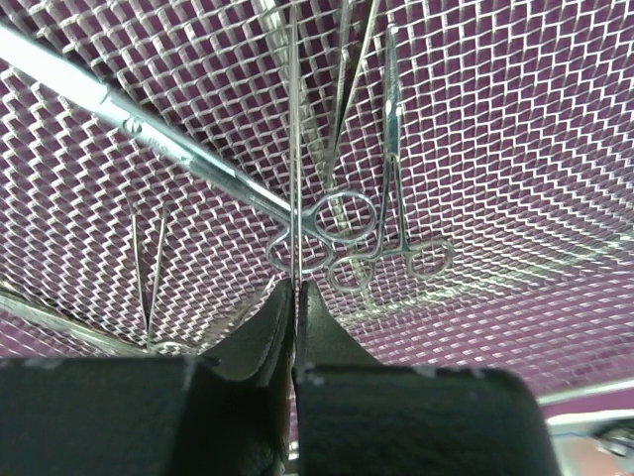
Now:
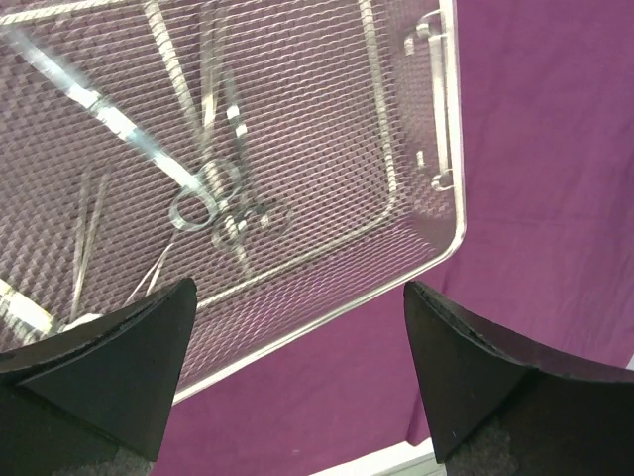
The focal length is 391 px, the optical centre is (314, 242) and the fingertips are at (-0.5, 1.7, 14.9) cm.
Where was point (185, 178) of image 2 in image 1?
[292, 212]
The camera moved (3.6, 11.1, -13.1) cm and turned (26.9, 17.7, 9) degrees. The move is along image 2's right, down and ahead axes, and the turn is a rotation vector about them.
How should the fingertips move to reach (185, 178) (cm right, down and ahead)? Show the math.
Same point in image 1: (292, 212)
Lens distortion: small
With the camera's turn undone = (292, 212) rotated by (-26.9, -17.7, -9) degrees = (166, 425)
Shift in y = 425 - 178 = 247 px
Pixels from centre = 425 - 242 = 183 px
Depth = (focal length * move down - pixels from centre * move ahead) / shift = (391 * 11.1 - 183 * (-13.1)) / 247 = (4340.1 - (-2397.3)) / 247 = 6737.4 / 247 = 27.3 cm
Right of the camera = (x - centre x) * depth / focal length = (185 - 314) * 27.3 / 391 = -9.0 cm
Down from the camera = (y - centre y) * depth / focal length = (178 - 242) * 27.3 / 391 = -4.5 cm
From the fingertips = (right, down, depth) - fingertips = (-9.0, -4.5, 27.3) - (-0.5, 1.7, 14.9) = (-8.5, -6.2, 12.4) cm
Is that point where the fingertips would close? no
